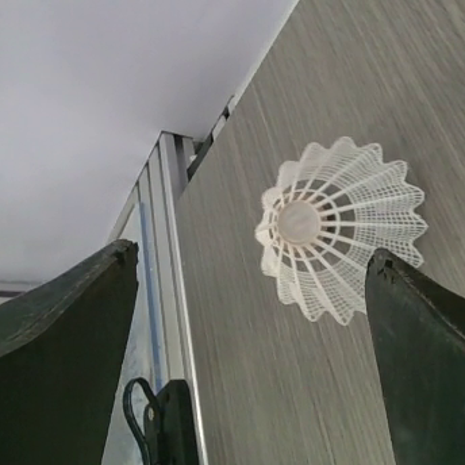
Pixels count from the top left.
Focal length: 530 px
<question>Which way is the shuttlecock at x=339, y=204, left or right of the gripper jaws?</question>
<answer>right</answer>
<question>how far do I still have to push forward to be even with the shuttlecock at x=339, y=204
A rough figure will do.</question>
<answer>roughly 4 cm</answer>
